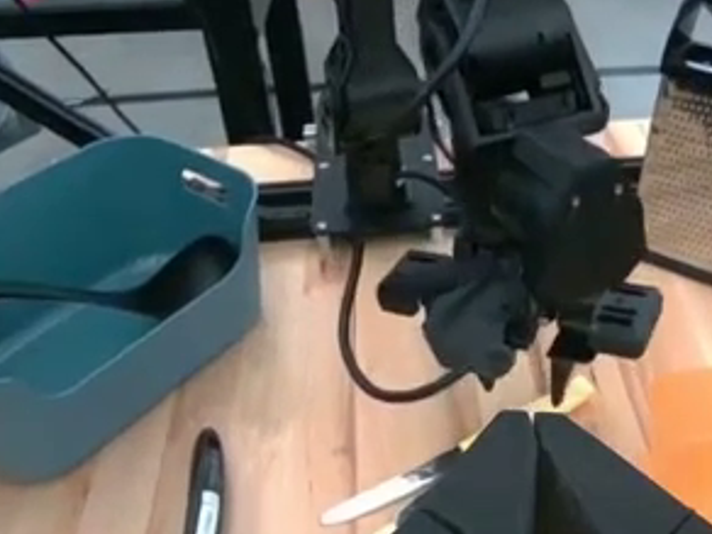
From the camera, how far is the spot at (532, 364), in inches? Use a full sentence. The spot at (532, 364) is at a depth of 24.1 inches.
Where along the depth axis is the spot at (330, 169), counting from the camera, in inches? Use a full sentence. The camera sees the spot at (330, 169) at a depth of 32.2 inches.
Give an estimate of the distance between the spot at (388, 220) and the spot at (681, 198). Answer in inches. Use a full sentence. The 3D distance between the spot at (388, 220) and the spot at (681, 198) comes to 10.4 inches.
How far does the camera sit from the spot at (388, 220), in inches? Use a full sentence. In camera coordinates, the spot at (388, 220) has a depth of 29.3 inches.
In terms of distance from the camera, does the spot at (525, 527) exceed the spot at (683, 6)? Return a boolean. False
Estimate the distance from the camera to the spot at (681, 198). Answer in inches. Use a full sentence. The spot at (681, 198) appears at a camera distance of 25.8 inches.
